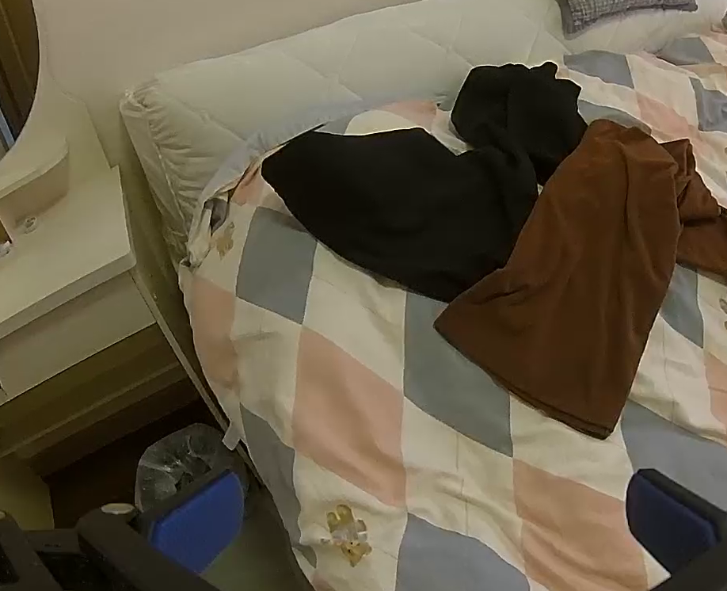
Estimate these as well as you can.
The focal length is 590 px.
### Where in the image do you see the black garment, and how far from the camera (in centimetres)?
(416, 197), 73.8 cm

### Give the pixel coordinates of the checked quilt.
(448, 459)

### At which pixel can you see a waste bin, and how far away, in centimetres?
(187, 459), 124.5 cm

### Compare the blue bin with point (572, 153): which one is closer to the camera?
not in view

